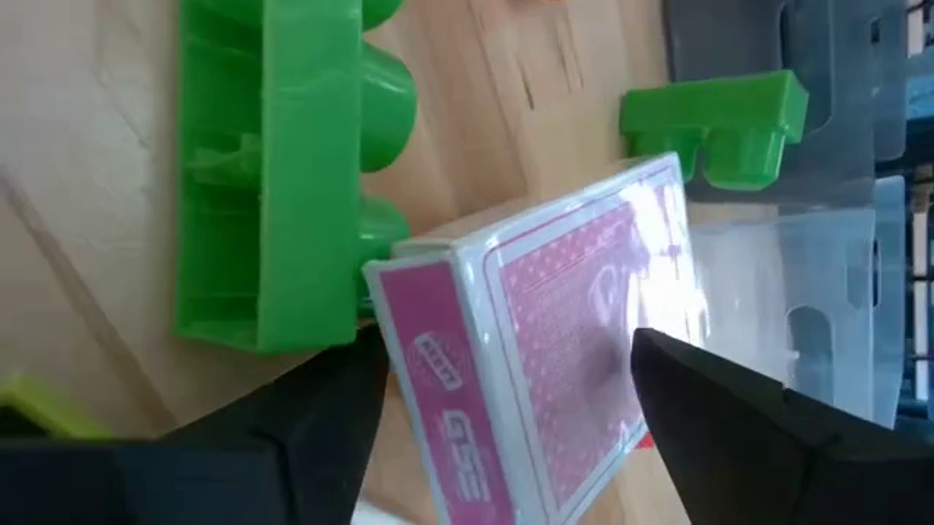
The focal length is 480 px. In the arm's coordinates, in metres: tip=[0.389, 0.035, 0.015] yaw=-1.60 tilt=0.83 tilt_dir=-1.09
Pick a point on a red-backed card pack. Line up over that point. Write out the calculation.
Red-backed card pack: at (568, 328)
Spot straight below the gripper: (513, 344)
Gap right in the image ≈ -0.003 m
Gap up in the image ≈ 0.005 m
Image right, in the arm's axes = (cos(yaw), sin(yaw)) = (cos(-1.60), sin(-1.60)) = (-0.029, -1.000)
Image up, in the arm's axes = (-sin(yaw), cos(yaw)) = (1.000, -0.029)
Move = gap right × image right + gap up × image up = -0.003 × (-0.029, -1.000) + 0.005 × (1.000, -0.029) = (0.005, 0.003) m
Target = tip + move = (0.389, 0.035) + (0.005, 0.003) = (0.394, 0.038) m
Distance to move = √(0.005² + 0.003²) = 0.006 m
Lined up already (within 0.02 m)? 0.006 < 0.02, so yes
